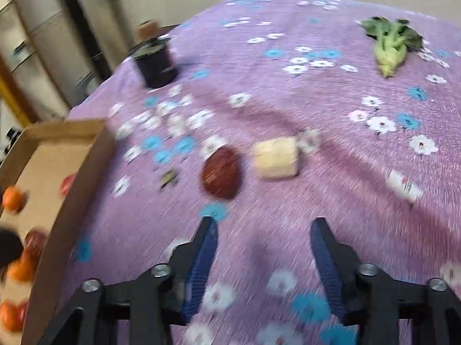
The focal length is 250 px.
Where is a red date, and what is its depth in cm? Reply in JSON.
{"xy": [222, 178], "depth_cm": 17.4}
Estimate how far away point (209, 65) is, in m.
0.327
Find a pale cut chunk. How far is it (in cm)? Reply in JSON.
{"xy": [276, 158], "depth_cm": 17.3}
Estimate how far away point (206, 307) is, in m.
0.133
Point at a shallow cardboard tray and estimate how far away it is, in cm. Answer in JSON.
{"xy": [55, 128], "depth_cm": 23.5}
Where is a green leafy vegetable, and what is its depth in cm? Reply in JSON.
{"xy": [391, 47], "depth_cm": 25.5}
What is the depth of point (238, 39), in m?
0.371
